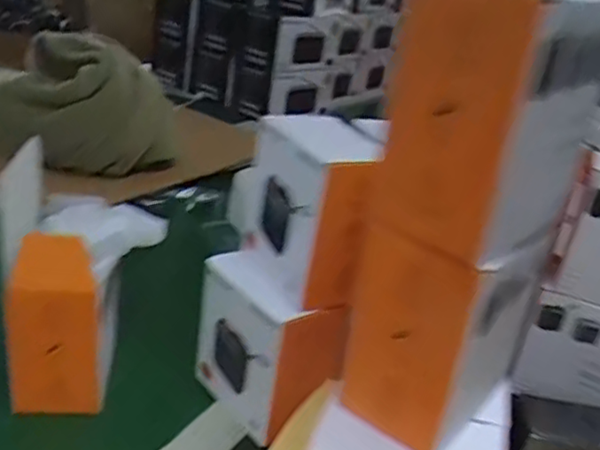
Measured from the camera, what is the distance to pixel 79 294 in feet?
1.486

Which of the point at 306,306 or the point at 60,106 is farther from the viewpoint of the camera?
the point at 60,106

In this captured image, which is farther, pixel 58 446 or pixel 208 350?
pixel 58 446

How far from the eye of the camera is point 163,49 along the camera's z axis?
1345 millimetres

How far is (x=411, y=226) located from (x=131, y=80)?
2.127 feet

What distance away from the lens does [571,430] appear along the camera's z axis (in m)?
0.512

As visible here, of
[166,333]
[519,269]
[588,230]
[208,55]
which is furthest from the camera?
[208,55]

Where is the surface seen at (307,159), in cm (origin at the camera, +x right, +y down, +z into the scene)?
(0.5, -4.3, 42.8)

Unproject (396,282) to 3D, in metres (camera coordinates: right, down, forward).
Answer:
(0.046, 0.027, 0.306)

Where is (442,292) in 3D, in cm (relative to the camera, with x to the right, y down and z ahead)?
(6.5, 3.1, 29.3)

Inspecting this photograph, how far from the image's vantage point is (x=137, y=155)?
2.892 ft

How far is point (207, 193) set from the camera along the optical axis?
2.768 feet

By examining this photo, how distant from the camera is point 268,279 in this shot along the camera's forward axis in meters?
0.469

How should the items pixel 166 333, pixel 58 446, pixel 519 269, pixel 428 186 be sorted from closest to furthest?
pixel 428 186
pixel 519 269
pixel 58 446
pixel 166 333

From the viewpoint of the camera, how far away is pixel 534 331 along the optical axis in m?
0.562

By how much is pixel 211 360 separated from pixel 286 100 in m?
0.805

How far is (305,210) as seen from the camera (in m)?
0.432

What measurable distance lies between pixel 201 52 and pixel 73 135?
52.4 cm

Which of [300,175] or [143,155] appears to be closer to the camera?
[300,175]

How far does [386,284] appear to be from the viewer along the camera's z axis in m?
0.310

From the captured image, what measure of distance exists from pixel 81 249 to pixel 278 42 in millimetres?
814

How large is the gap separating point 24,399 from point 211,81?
35.43 inches

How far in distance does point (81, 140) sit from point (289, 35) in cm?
49.0
